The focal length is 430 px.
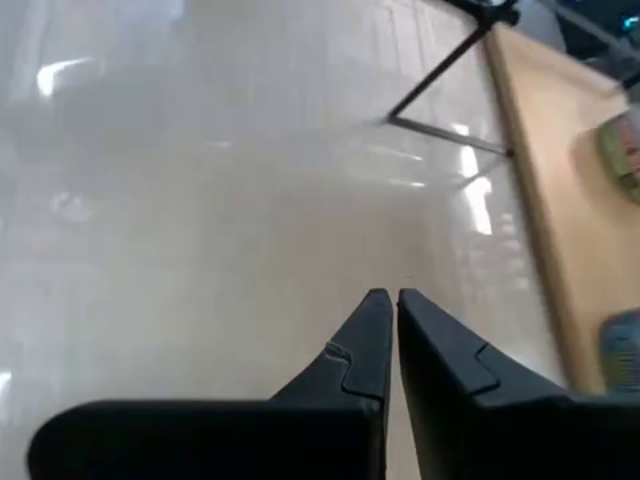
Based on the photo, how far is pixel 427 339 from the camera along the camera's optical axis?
76 mm

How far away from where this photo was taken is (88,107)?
32.4cm

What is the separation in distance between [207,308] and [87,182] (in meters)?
0.117

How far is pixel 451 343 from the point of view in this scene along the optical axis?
7.3cm

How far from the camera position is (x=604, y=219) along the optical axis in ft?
1.053

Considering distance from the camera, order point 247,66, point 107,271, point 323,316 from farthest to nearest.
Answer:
point 247,66, point 323,316, point 107,271

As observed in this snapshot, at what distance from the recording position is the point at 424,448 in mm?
82

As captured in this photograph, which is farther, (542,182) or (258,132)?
(258,132)

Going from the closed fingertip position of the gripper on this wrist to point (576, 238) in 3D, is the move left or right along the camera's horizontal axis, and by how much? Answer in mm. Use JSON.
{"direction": "right", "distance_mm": 164}

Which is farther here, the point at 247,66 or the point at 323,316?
the point at 247,66

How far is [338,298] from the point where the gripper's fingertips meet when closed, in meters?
0.258

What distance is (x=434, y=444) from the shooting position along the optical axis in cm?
7.5

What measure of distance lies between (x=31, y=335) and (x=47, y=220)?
72 millimetres

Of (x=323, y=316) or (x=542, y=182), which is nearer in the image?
(x=542, y=182)

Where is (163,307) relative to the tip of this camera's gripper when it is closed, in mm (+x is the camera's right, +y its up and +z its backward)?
(-125, -27, -193)

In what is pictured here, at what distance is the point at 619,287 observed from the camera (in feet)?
0.986

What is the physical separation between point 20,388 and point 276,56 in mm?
336

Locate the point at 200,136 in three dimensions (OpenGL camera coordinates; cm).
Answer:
(-9.5, 8.3, -35.7)

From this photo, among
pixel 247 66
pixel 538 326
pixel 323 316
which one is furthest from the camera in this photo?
pixel 538 326

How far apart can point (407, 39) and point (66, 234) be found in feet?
1.461

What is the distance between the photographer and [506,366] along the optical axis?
0.065 meters

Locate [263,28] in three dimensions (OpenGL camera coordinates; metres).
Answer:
(-0.055, 0.208, -0.430)

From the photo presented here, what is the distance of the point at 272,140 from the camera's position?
1.273 feet

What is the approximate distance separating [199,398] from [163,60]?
0.266 metres

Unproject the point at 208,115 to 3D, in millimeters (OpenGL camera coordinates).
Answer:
(-91, 103, -368)

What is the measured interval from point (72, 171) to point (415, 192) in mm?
302

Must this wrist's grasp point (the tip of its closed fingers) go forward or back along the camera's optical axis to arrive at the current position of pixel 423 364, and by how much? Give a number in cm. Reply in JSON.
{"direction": "back", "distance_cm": 2.8}
